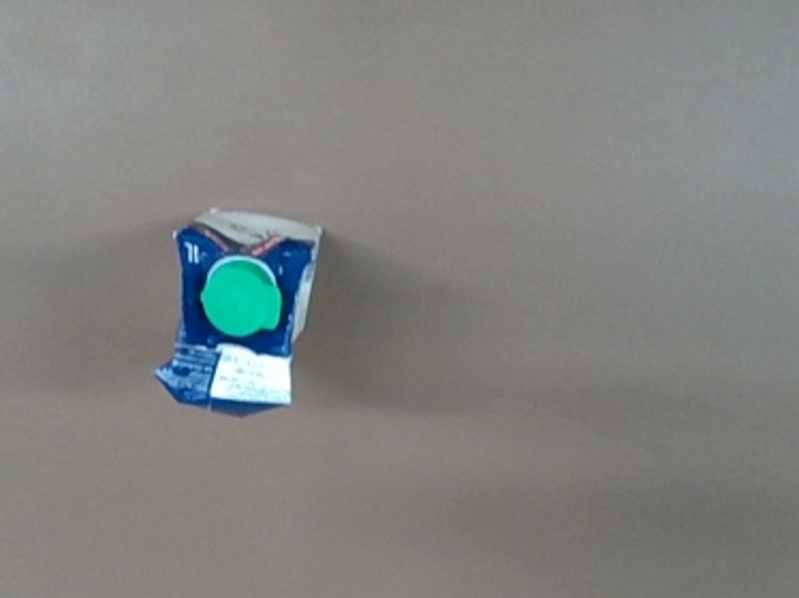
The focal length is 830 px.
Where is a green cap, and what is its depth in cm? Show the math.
Location: (242, 300)
Edges: (228, 256), (252, 334)
Size in the image = √((252 − 228)² + (334 − 256)²) = 82 px
Real size ≈ 3.5 cm
Distance = focal length × real size ÷ size in the image = 830 × 3.5 ÷ 82 = 35.4 cm
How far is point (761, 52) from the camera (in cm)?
51.6
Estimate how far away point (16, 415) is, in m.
0.57
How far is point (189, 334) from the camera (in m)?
0.37
